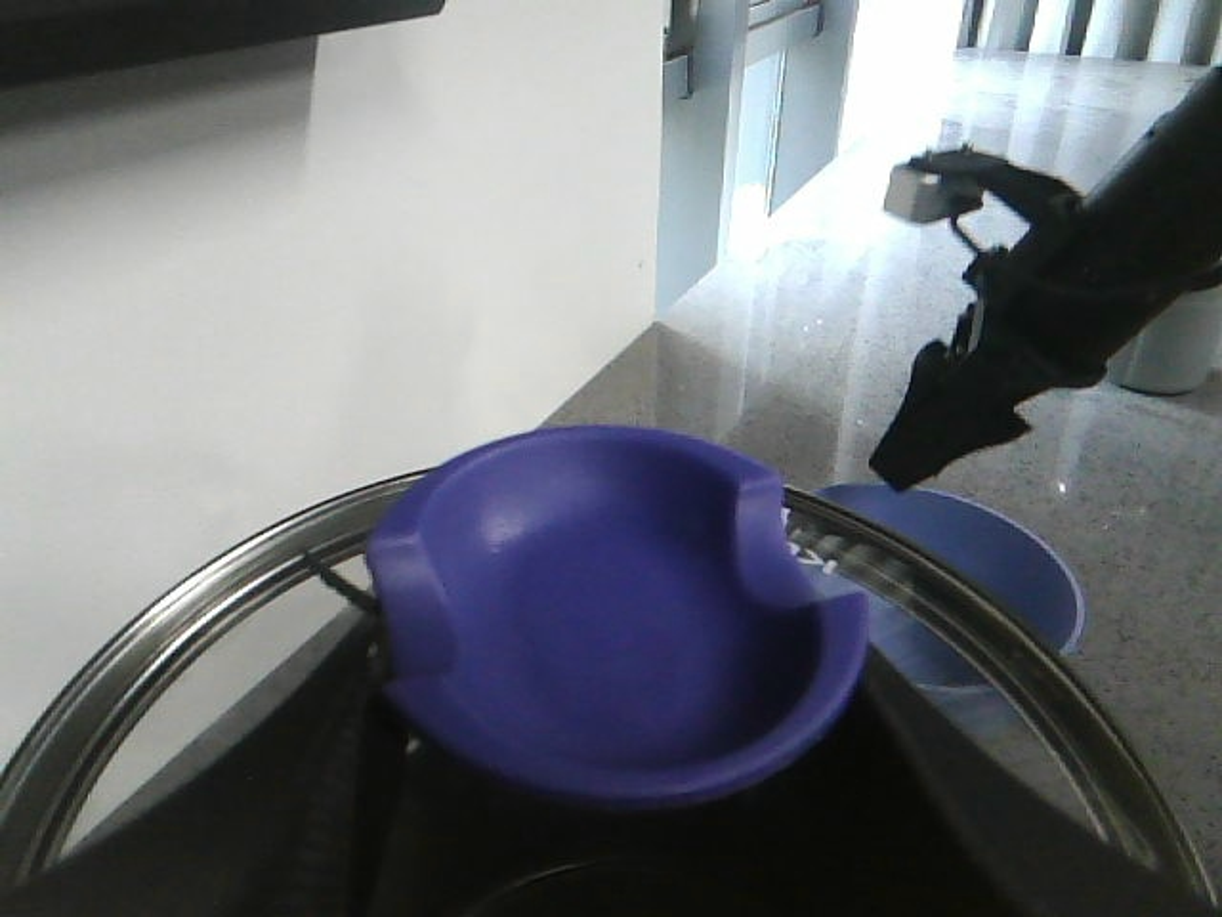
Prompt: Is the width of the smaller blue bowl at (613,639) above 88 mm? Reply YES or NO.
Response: NO

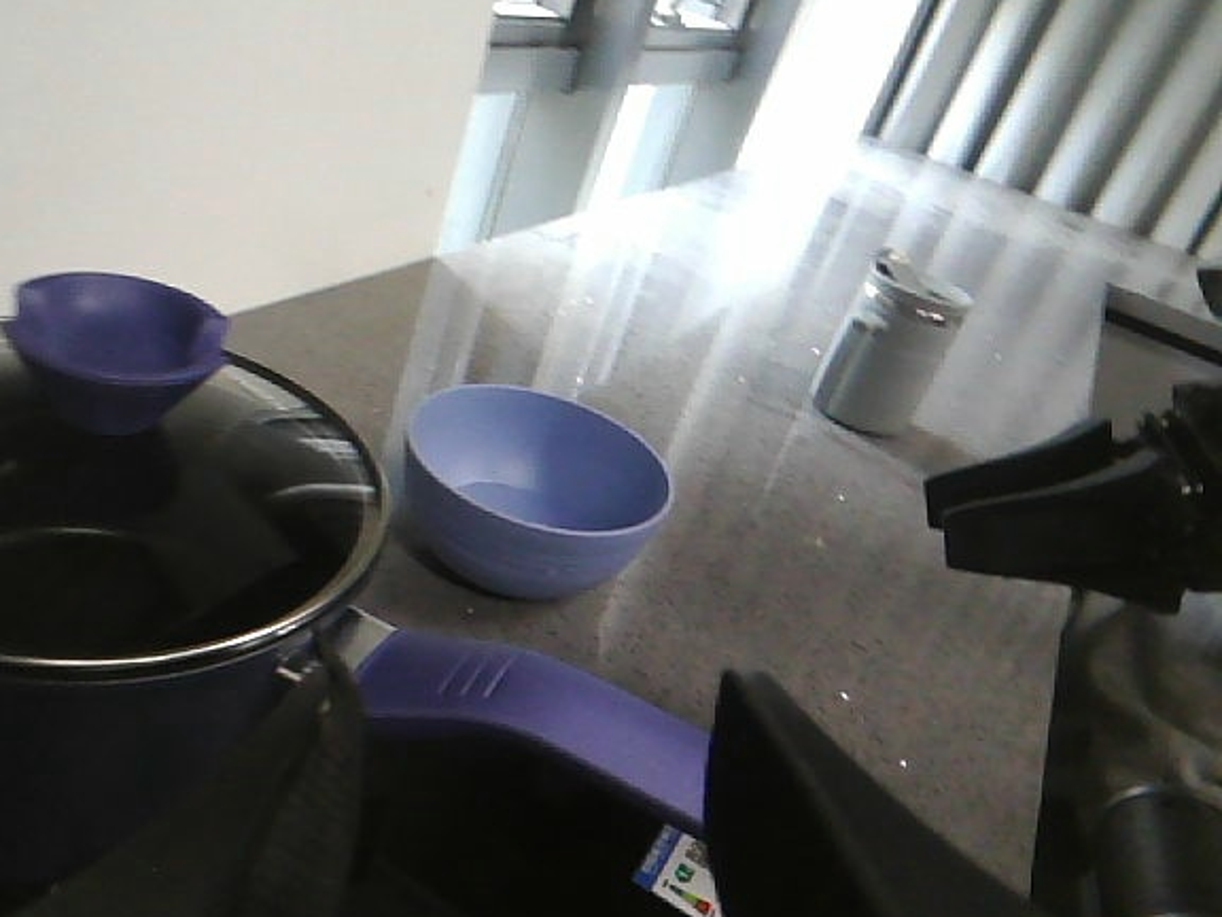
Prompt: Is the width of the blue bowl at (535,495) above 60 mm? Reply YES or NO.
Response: YES

